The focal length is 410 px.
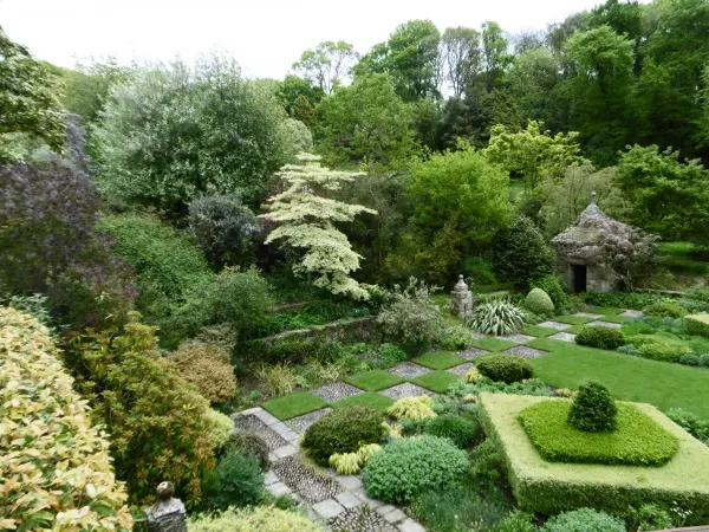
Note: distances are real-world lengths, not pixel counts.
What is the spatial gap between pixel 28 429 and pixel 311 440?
5.62m

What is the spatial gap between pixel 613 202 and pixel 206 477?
21846 millimetres

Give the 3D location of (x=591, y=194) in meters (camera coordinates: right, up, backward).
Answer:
(12.07, 3.64, -20.72)

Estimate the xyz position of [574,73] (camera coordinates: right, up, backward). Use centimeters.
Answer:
(2169, 1890, -4003)

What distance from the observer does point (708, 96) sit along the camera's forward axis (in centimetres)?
2344

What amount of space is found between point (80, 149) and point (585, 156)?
1334 inches

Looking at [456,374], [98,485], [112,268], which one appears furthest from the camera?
[456,374]

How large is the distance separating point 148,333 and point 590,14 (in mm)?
43893

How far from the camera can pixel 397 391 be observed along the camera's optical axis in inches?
412

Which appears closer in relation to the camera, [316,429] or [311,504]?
[311,504]

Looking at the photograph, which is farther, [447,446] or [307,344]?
[307,344]

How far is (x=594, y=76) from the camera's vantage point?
33.5 metres

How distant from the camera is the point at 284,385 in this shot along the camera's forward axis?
35.0ft

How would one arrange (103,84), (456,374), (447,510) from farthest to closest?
(103,84) → (456,374) → (447,510)

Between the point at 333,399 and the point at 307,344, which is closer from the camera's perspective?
the point at 333,399

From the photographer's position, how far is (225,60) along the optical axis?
16.7 meters

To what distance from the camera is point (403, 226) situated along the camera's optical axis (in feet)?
59.2

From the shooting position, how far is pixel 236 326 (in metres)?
11.2

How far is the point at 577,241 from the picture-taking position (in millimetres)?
18938

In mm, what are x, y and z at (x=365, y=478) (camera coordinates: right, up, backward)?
(182, -3441, -6598)

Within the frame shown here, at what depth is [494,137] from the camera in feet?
90.0

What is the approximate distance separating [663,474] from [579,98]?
3709 centimetres

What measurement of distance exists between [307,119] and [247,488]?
31.1m
